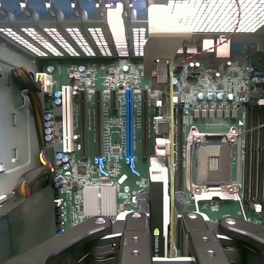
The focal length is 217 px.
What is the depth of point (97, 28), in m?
0.194
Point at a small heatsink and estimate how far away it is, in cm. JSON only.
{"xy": [99, 199], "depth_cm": 29.1}
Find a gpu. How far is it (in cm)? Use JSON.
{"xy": [159, 184], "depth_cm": 12.2}
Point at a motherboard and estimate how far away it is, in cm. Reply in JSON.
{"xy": [109, 140], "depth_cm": 29.4}
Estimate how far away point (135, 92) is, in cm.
29.1
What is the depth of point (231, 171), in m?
0.299
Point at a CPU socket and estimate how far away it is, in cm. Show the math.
Position in the image: (213, 163)
Edges: (213, 134), (213, 198)
Size in pixels = 198 - 134 = 64 px
True size ≈ 8.7 cm
Distance from the camera = focal length × true size / size in pixels = 217 × 8.7 / 64 = 29.5 cm
